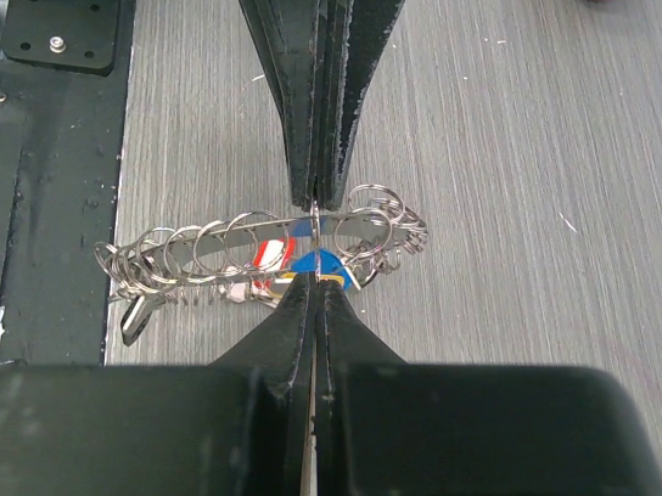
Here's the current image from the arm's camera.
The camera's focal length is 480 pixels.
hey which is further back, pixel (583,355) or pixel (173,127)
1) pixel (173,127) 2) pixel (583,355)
2
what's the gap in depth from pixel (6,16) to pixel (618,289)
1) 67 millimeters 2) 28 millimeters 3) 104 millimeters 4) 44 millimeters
3
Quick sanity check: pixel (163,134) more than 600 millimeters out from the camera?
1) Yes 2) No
2
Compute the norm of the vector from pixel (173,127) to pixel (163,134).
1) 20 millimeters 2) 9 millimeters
2
